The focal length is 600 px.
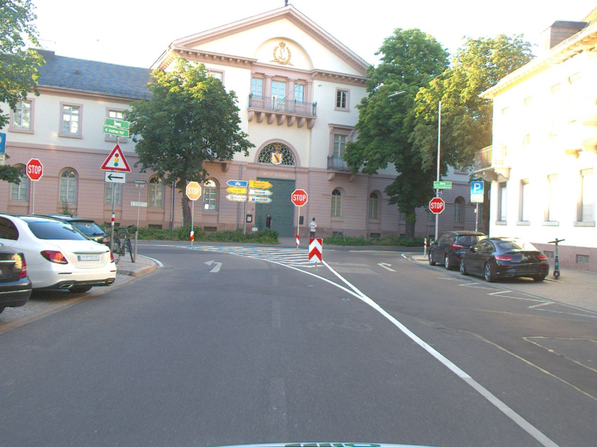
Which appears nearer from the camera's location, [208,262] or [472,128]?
[208,262]

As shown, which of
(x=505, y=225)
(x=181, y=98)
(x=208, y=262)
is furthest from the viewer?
(x=181, y=98)

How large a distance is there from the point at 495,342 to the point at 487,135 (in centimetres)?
3346

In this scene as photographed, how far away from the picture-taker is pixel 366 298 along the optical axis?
1288cm

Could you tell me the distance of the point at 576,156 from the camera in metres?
23.1

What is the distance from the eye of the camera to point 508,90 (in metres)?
30.2

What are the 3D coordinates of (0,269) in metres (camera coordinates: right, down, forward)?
(-3.93, 0.57, 7.97)

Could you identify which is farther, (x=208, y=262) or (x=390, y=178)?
(x=390, y=178)

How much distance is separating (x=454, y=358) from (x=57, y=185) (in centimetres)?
3952

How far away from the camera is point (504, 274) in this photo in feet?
61.0

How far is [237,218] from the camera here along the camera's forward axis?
4675 centimetres

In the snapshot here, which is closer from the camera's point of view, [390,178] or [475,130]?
[475,130]

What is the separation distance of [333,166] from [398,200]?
269 inches

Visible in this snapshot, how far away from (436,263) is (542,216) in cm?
491

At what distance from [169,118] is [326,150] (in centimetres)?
1525

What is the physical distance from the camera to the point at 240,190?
4156 centimetres

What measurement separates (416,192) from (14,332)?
40301 millimetres

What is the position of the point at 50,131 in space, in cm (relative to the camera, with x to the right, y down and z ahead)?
(-1712, -604, 4160)

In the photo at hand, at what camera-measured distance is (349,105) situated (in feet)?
167

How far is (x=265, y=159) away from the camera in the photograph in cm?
5663

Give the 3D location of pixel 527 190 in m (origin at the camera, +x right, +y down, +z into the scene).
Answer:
(10.69, -1.45, 28.08)

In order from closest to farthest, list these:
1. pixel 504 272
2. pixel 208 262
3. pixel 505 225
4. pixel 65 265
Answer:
1. pixel 65 265
2. pixel 504 272
3. pixel 208 262
4. pixel 505 225

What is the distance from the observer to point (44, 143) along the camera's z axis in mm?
41447
